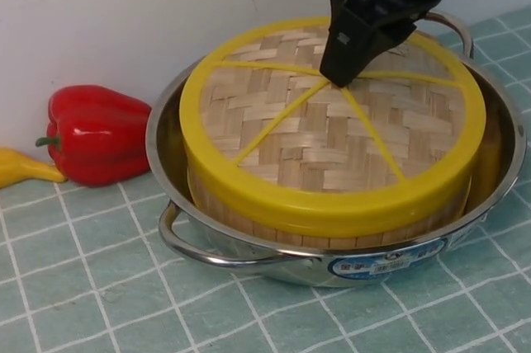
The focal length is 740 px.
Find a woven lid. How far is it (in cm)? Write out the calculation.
Pixel: (335, 161)
Edges: (180, 103), (475, 152)
Size in pixels = sqrt((475 - 180)^2 + (152 - 103)^2) = 299 px
Physical size ≈ 20.7 cm
Depth = focal length * physical size / size in pixels = 740 * 20.7 / 299 = 51.2 cm
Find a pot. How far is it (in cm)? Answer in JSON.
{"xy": [239, 253], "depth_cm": 49.9}
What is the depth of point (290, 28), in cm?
57.3
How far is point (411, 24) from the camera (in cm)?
46.0
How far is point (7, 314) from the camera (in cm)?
51.8
